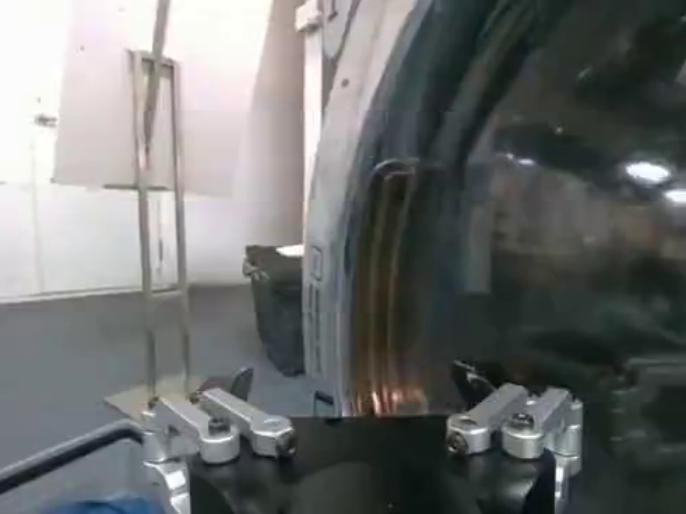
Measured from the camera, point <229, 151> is 147cm away.
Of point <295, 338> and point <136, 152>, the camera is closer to point <136, 152>.
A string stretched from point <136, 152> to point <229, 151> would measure 29cm.
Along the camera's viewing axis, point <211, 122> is 140cm out.
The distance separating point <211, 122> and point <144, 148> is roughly 22cm.
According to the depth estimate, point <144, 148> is 128cm from the camera.
